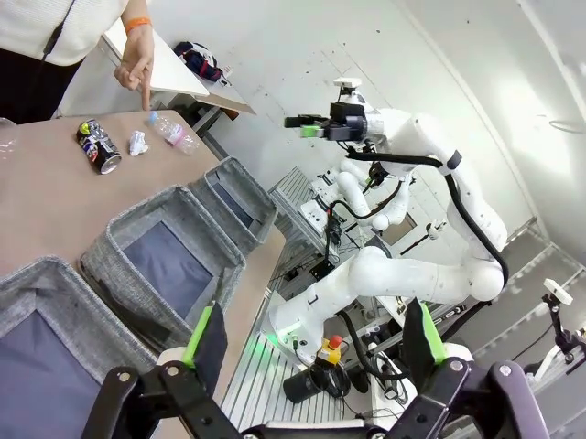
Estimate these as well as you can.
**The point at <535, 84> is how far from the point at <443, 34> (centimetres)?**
119.9

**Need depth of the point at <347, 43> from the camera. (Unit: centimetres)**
312.2

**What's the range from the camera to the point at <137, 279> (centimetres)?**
39.6

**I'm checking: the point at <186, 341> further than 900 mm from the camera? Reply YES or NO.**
NO

